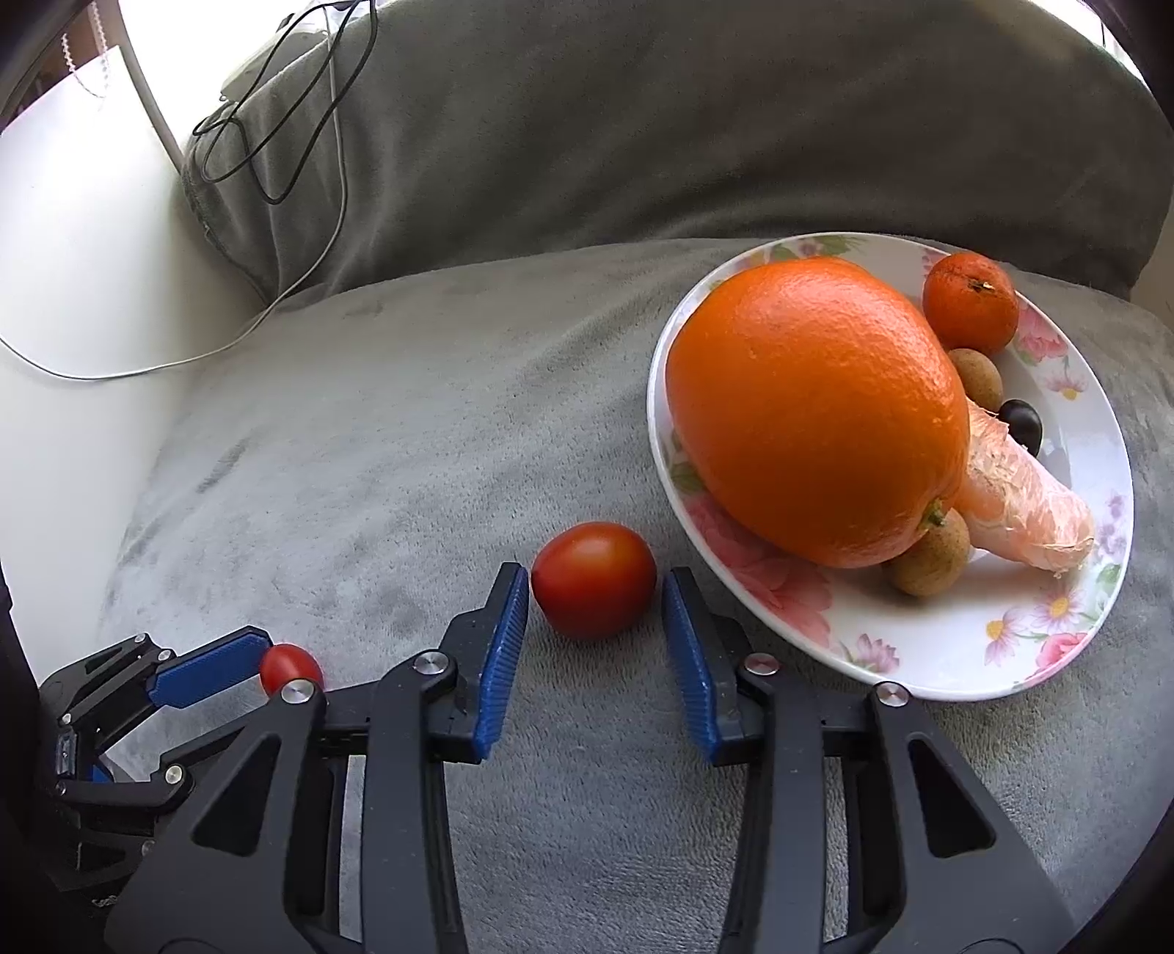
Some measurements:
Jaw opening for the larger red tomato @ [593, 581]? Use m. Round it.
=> 0.03m
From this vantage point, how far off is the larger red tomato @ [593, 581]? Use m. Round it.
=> 0.11m
